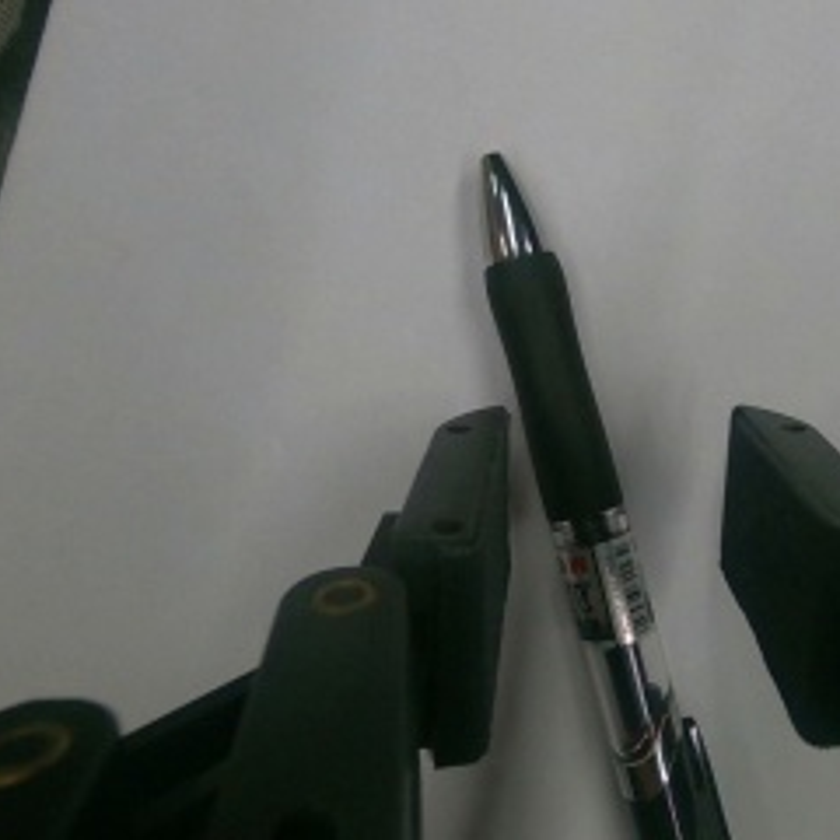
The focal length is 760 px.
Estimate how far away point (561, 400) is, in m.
0.11
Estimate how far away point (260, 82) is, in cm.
11.4
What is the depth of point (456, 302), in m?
0.12
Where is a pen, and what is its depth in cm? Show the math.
Position in the image: (666, 782)
Endpoints: (546, 513), (619, 491)
Span in the image = √((619 − 546)² + (513 − 491)²) = 76 px
Real span ≈ 1.1 cm
Distance = focal length × real span / span in the image = 760 × 1.1 / 76 = 11.0 cm
